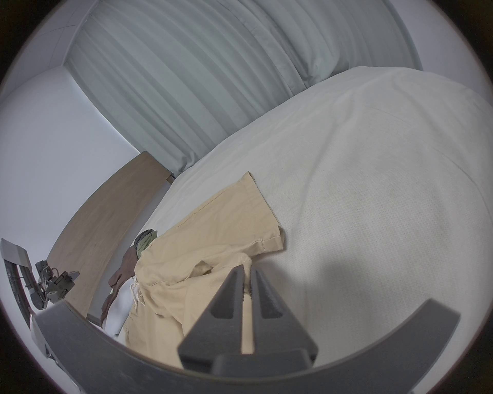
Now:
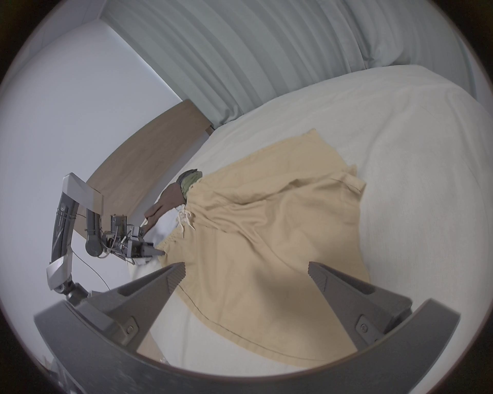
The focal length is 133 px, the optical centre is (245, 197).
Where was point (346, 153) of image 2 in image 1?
[278, 202]
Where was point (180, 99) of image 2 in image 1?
[138, 152]
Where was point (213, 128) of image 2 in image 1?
[174, 176]
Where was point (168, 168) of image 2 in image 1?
[131, 227]
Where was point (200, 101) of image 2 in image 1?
[157, 152]
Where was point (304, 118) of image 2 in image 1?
[243, 159]
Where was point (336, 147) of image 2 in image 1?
[268, 195]
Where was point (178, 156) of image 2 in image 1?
[140, 212]
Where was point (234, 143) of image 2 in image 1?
[184, 196]
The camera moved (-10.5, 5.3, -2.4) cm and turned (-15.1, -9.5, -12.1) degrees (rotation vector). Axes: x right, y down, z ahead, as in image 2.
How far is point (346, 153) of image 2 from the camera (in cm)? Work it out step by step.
Same point in image 1: (278, 202)
Lens distortion: too large to triangulate
Depth ~ 20.3 cm
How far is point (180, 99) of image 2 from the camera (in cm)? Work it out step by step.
Same point in image 1: (138, 152)
Lens distortion: too large to triangulate
Depth ~ 113.1 cm
